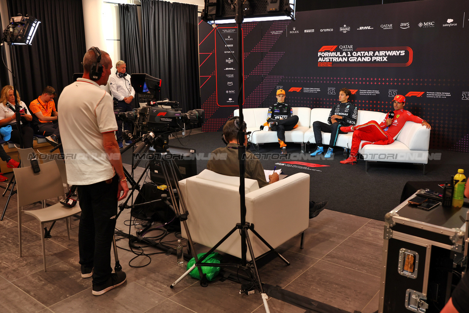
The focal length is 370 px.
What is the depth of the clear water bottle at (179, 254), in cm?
284.4
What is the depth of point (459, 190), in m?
1.982
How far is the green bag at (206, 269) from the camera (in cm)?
261.5
